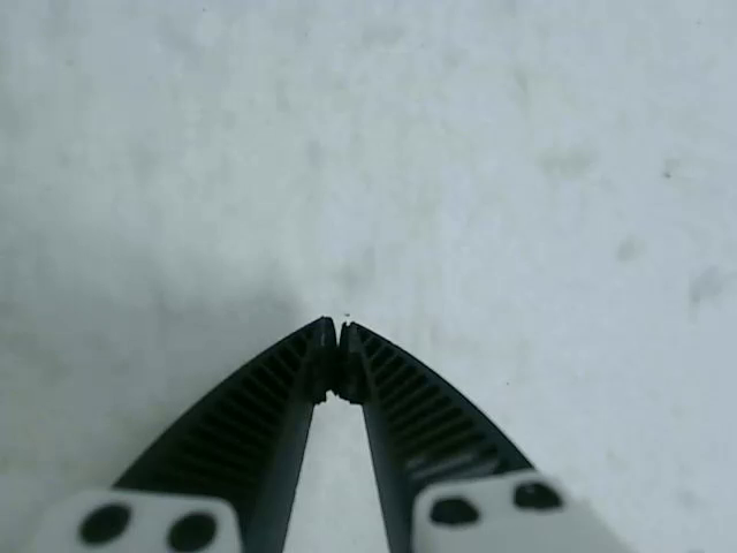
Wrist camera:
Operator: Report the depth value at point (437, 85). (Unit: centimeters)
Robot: Roughly 17.8 cm.
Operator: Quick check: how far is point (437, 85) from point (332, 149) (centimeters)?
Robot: Looks like 4.4 cm.
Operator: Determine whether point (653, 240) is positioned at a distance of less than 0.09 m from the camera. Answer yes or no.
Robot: no
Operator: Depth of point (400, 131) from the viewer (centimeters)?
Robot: Close to 17.4 cm.
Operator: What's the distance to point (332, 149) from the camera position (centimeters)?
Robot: 16.7 cm from the camera.
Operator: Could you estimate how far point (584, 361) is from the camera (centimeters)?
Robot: That's 19.5 cm.
